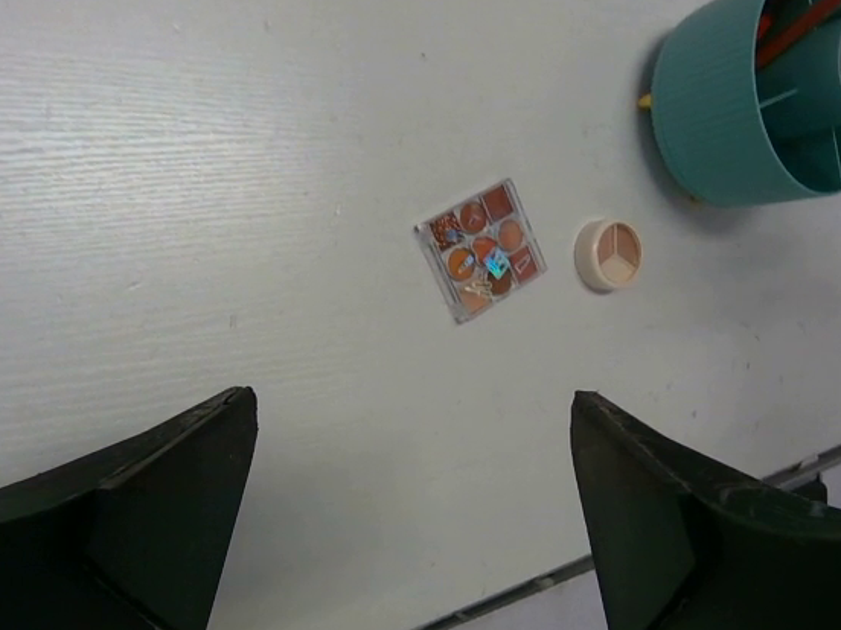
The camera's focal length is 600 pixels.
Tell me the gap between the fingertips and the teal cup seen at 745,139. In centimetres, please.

Distance is 32.2 centimetres.

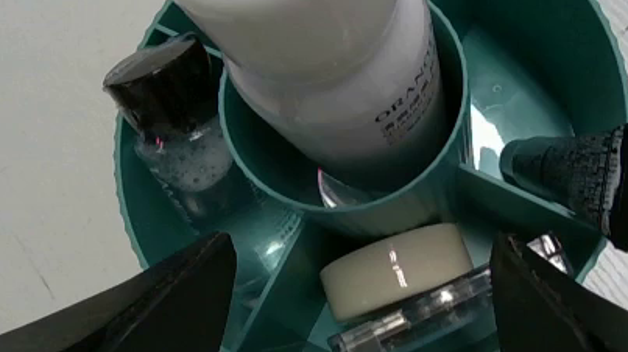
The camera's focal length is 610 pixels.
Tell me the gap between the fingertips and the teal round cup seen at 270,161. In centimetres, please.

Distance is 3.5 centimetres.

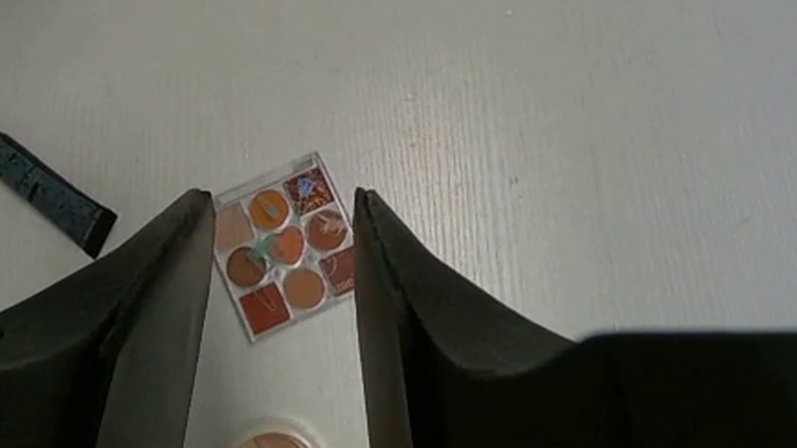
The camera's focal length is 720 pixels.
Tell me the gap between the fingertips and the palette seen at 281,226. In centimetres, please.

Distance is 20.1 centimetres.

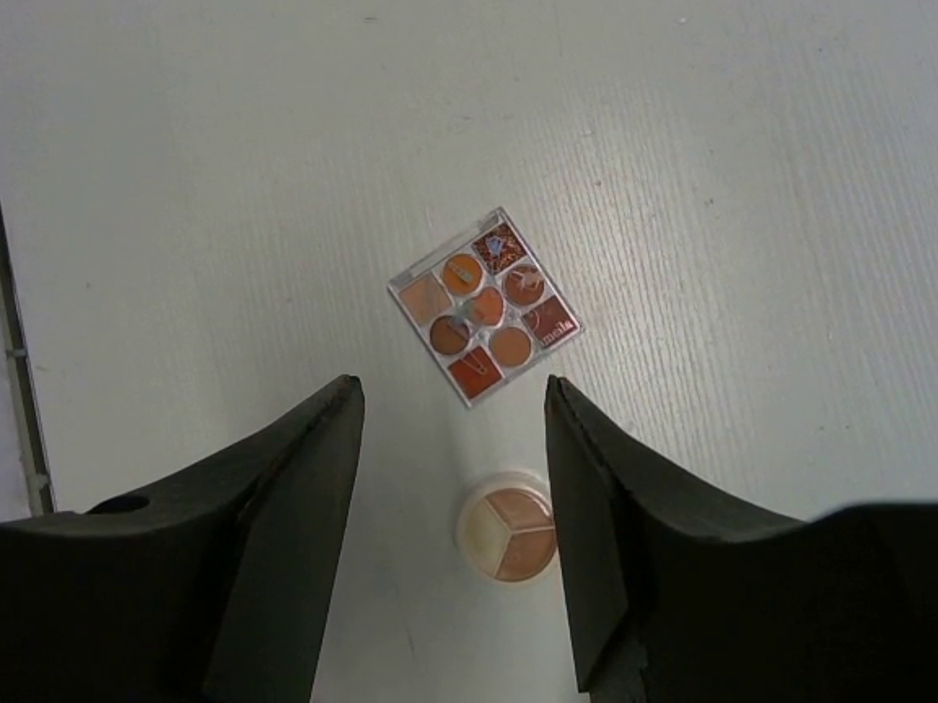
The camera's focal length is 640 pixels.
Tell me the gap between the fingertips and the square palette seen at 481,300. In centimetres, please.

Distance is 15.5 centimetres.

